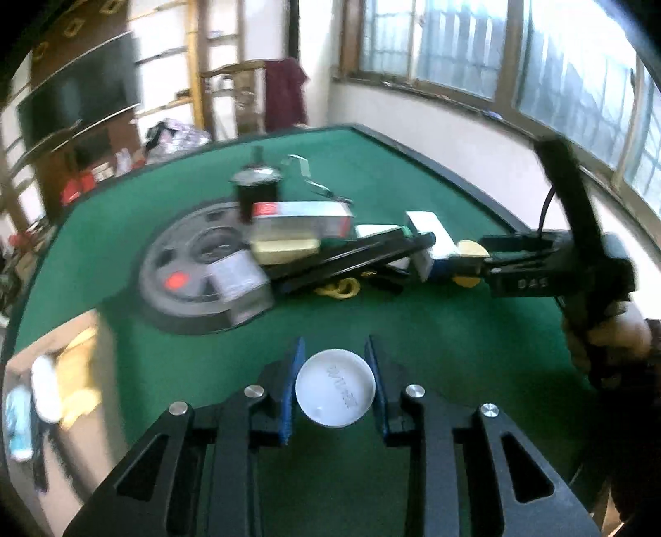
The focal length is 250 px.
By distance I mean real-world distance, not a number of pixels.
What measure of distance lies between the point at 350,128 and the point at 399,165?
275 millimetres

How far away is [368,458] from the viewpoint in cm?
14.3

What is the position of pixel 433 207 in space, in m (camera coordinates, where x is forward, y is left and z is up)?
(0.362, -0.157, 0.114)

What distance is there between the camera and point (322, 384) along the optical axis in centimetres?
9.2

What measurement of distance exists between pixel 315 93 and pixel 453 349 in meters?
1.930

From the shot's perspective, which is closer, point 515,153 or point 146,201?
point 146,201

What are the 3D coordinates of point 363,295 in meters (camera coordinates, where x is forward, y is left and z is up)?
(0.241, -0.030, -0.014)

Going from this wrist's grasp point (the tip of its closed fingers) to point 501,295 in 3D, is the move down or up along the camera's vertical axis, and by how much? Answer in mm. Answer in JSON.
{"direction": "up", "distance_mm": 23}

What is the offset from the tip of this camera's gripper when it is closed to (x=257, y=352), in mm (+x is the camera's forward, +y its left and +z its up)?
(65, 61, -24)

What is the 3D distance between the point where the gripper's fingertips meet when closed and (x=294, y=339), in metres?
0.083

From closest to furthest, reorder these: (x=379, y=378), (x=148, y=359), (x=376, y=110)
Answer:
(x=379, y=378)
(x=148, y=359)
(x=376, y=110)

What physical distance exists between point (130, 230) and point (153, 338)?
0.230 meters

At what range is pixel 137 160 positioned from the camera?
4.249 ft

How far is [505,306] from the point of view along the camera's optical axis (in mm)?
237

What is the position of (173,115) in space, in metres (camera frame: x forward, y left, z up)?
(1.374, 1.236, 1.289)

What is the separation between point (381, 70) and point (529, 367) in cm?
196.2

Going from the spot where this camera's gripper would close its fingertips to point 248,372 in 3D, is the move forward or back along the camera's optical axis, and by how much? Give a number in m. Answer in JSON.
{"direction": "forward", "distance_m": 0.052}

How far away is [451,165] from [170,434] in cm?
137.3

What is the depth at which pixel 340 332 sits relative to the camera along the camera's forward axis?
213 mm

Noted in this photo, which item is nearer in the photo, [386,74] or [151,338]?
[151,338]

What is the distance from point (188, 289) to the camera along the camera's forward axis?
23.2cm

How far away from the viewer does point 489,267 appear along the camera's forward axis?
16.9cm

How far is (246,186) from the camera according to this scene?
268 mm

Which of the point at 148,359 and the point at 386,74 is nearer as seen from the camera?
the point at 148,359

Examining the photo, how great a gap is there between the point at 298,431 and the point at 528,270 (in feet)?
0.641

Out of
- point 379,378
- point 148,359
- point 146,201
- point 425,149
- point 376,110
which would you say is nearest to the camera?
point 379,378

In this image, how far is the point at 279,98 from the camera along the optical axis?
0.928 metres
